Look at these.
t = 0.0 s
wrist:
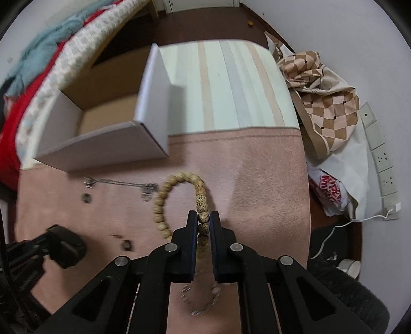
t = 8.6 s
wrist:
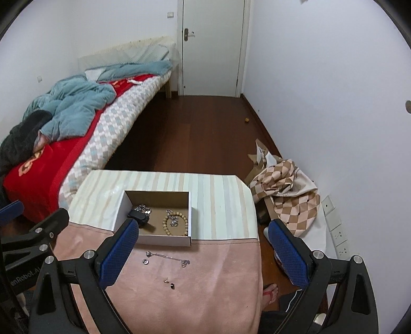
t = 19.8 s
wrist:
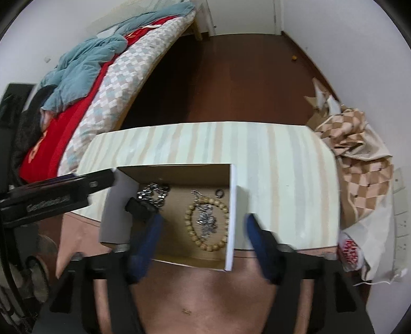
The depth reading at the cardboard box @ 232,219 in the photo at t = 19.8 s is 15.7 centimetres.
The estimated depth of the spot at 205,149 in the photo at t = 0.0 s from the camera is 17.1 centimetres.
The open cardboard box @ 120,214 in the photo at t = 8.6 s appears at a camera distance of 34.2 centimetres.
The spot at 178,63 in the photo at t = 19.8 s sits 131.0 centimetres from the camera.
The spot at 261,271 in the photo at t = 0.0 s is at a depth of 5.4 centimetres.
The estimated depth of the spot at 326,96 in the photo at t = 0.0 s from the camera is 43.1 centimetres.
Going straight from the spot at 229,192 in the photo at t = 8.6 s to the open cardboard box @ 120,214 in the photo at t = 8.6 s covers 30.9 centimetres.
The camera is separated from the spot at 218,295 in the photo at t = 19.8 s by 17.5 centimetres.
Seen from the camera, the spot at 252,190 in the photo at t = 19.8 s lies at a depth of 23.6 centimetres.
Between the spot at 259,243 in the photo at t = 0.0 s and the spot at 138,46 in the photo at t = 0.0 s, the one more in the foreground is the spot at 259,243 in the photo at t = 0.0 s.
